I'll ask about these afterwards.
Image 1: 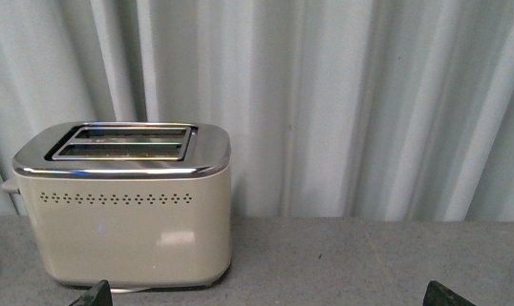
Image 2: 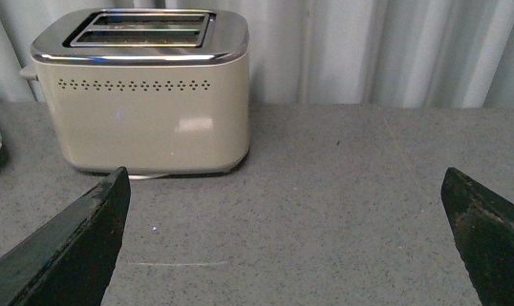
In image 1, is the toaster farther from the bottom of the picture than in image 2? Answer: no
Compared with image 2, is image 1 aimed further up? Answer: yes
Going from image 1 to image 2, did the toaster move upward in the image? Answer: yes
